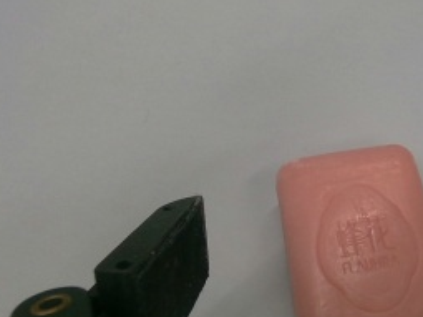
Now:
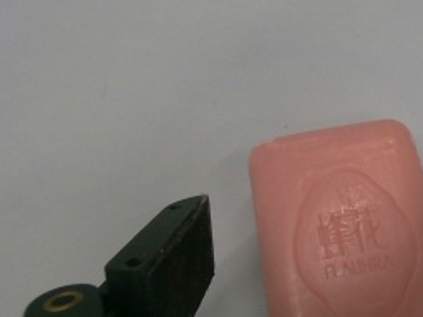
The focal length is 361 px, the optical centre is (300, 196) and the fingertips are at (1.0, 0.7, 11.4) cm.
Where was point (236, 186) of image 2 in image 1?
[262, 199]
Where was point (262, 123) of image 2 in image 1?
[285, 146]
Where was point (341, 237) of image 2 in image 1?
[356, 240]
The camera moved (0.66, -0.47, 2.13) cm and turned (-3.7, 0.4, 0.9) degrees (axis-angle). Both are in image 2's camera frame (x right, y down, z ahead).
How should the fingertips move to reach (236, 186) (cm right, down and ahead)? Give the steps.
In image 1: (262, 199)
Lens distortion: small
With the camera's turn undone = (262, 199) rotated by (3.7, -0.4, -0.9) degrees = (259, 176)
Shift in x = 259 - 236 = 23 px
Pixels from centre = 259 - 300 = -41 px
Depth = (focal length * move right - pixels from centre * move ahead) / shift = (361 * 0.66 - (-41) * 2.13) / 23 = (238.26 - (-87.33)) / 23 = 325.59 / 23 = 14.2 cm
Right of the camera = (x - centre x) * depth / focal length = (236 - 300) * 14.2 / 361 = -2.5 cm
Down from the camera = (y - centre y) * depth / focal length = (186 - 196) * 14.2 / 361 = -0.4 cm
Offset = (right, down, depth) - fingertips = (-2.5, -0.4, 14.2) - (1.0, 0.7, 11.4) = (-3.5, -1.1, 2.8) cm
Is that point where the fingertips would close? no
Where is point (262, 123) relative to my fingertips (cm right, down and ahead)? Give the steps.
In image 1: (285, 146)
Lens distortion: small
With the camera's turn undone = (285, 146) rotated by (3.7, -0.4, -0.9) degrees = (281, 122)
Shift in x = 281 - 262 = 19 px
Pixels from centre = 281 - 300 = -19 px
Depth = (focal length * move right - pixels from centre * move ahead) / shift = (361 * 0.66 - (-19) * 2.13) / 19 = (238.26 - (-40.47)) / 19 = 278.73 / 19 = 14.7 cm
Right of the camera = (x - centre x) * depth / focal length = (262 - 300) * 14.7 / 361 = -1.5 cm
Down from the camera = (y - centre y) * depth / focal length = (123 - 196) * 14.7 / 361 = -3.0 cm
Offset = (right, down, depth) - fingertips = (-1.5, -3.0, 14.7) - (1.0, 0.7, 11.4) = (-2.5, -3.7, 3.3) cm
Is that point where the fingertips would close? no
